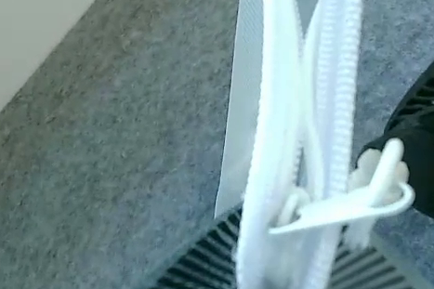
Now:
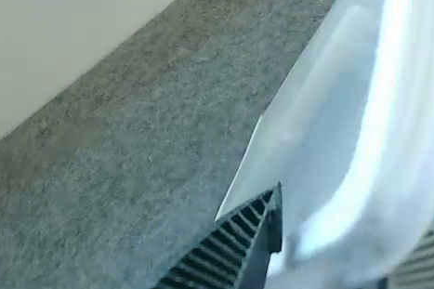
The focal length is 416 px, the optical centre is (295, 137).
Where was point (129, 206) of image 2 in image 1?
[113, 206]
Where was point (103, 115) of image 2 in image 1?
[66, 114]
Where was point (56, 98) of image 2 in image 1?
[14, 101]
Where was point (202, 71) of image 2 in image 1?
[159, 52]
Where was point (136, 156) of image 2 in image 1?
[109, 154]
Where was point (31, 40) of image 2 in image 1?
out of view
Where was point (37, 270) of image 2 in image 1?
[35, 282]
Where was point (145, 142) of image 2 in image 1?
[115, 138]
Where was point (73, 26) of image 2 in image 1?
[13, 23]
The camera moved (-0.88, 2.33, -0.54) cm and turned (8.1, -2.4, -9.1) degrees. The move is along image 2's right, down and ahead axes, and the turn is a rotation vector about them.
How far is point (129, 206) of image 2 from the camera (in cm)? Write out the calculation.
In image 1: (113, 206)
Lens distortion: small
With the camera's turn undone = (113, 206) rotated by (-8.1, 2.4, 9.1) degrees = (115, 237)
Shift in y = 237 - 206 = 31 px
Pixels from centre = 237 - 137 = 100 px
Depth = (focal length × move down - pixels from centre × move ahead) / shift = (416 × 2.33 - 100 × (-0.54)) / 31 = (969.28 - (-54)) / 31 = 1023.28 / 31 = 33.0 cm
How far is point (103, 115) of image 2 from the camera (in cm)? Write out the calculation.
In image 1: (66, 114)
Lens distortion: small
With the camera's turn undone = (66, 114) rotated by (-8.1, 2.4, 9.1) degrees = (91, 139)
Shift in y = 139 - 115 = 24 px
Pixels from centre = 139 - 137 = 2 px
Depth = (focal length × move down - pixels from centre × move ahead) / shift = (416 × 2.33 - 2 × (-0.54)) / 24 = (969.28 - (-1.08)) / 24 = 970.36 / 24 = 40.4 cm
